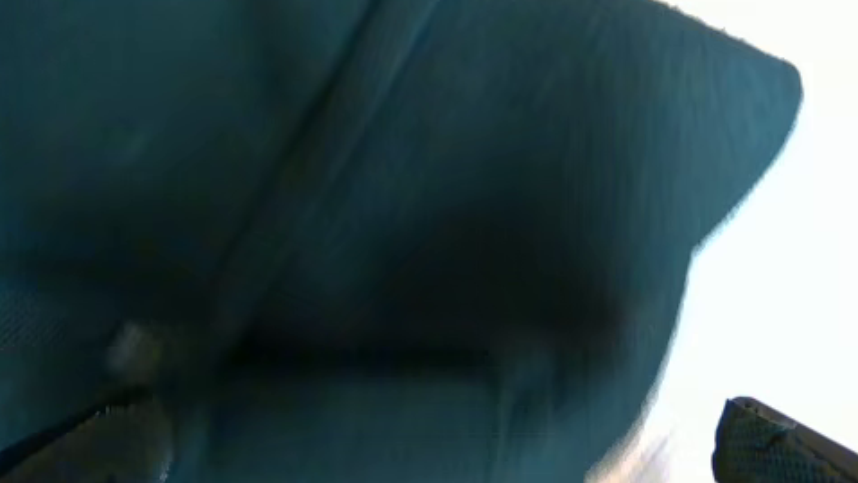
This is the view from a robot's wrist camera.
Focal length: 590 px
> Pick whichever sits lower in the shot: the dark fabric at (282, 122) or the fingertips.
In the shot, the fingertips appear lower than the dark fabric at (282, 122).
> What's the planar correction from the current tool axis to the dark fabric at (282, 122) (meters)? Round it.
The gripper should go 0.03 m to the left and 0.03 m up.
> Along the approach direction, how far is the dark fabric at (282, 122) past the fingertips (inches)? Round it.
2 in from the fingertips.
